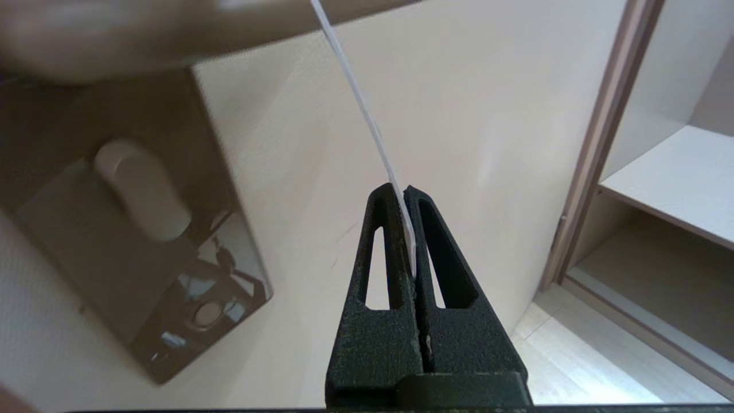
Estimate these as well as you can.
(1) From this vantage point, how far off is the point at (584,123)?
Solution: about 811 mm
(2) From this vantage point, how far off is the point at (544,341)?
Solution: about 1078 mm
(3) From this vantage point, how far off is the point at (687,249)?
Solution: about 1185 mm
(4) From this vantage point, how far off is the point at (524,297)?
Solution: about 1072 mm
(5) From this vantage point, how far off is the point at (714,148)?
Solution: about 1025 mm
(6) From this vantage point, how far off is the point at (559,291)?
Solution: about 1182 mm
